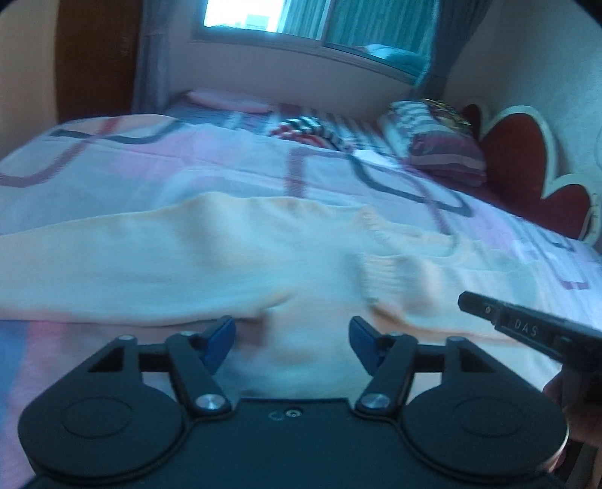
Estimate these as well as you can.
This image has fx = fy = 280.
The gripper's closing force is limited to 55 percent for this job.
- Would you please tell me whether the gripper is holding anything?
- The gripper's jaws are open and do not appear to be holding anything.
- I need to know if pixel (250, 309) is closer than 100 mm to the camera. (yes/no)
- no
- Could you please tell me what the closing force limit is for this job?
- The closing force is limited to 55 percent.
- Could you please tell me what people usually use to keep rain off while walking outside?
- An umbrella.
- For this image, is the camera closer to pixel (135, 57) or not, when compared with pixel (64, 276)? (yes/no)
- no
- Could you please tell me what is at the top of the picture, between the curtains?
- A window.
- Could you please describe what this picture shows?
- A pale long-sleeved garment lies spread out on a patterned bedspread, with black gripper parts in the foreground and a window, pillows and a red headboard with a white edge behind it.
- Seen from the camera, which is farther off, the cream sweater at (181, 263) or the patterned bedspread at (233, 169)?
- the patterned bedspread
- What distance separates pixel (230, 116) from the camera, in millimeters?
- 1322 mm
